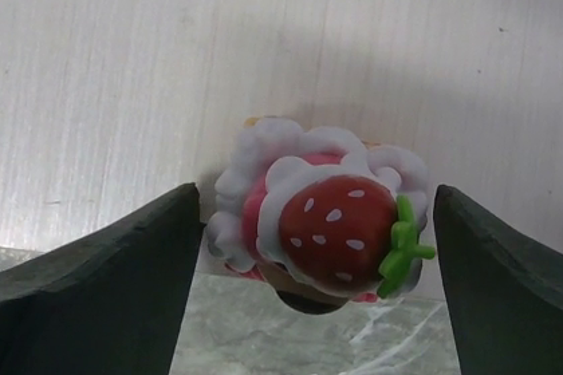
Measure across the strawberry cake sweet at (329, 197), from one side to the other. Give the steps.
True size: about 4.0 cm
Edges: (307, 297), (345, 130)
Size in the image = sqrt((345 - 307)^2 + (297 - 130)^2) = 171 px
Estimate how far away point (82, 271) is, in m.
0.084
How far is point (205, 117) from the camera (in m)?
0.153
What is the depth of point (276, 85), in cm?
15.4
